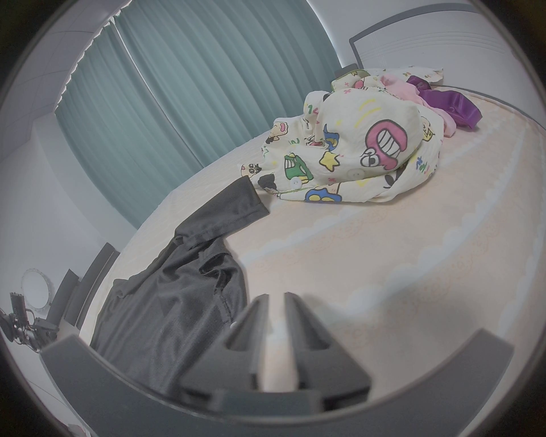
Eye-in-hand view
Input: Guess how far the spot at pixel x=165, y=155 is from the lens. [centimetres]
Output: About 129 centimetres
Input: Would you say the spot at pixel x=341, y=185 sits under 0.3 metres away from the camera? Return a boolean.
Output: True
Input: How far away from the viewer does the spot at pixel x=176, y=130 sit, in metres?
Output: About 1.16 metres
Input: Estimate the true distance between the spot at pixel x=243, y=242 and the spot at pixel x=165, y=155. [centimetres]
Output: About 172 centimetres
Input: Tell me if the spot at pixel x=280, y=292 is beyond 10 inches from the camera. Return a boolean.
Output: False
